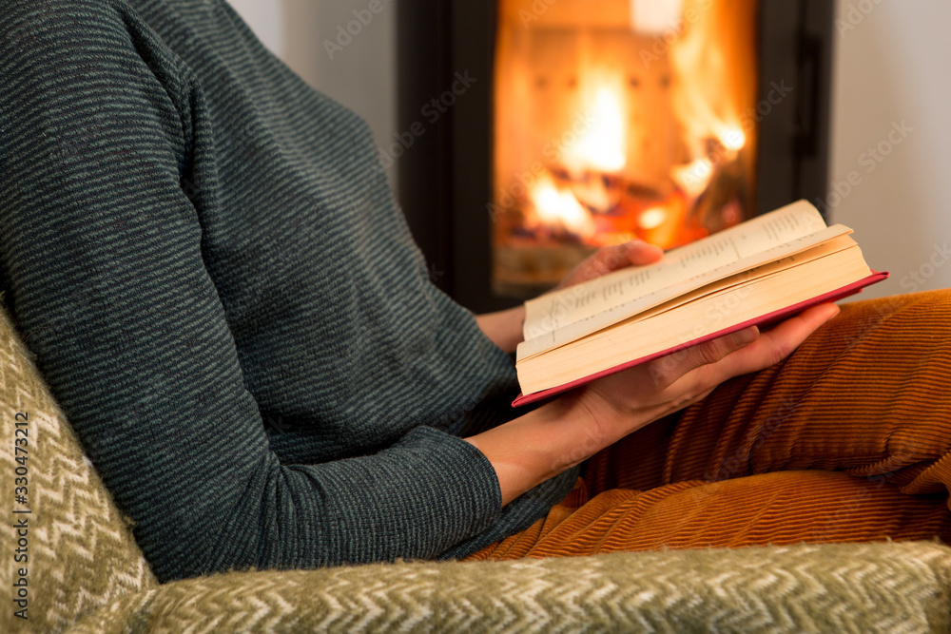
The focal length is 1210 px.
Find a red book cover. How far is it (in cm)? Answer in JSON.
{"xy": [717, 334], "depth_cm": 58.1}
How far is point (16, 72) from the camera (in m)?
0.543
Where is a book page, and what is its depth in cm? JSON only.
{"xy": [670, 269], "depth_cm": 68.7}
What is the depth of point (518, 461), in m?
0.630
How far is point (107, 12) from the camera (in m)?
0.569
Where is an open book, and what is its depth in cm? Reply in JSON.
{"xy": [688, 297], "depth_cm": 60.4}
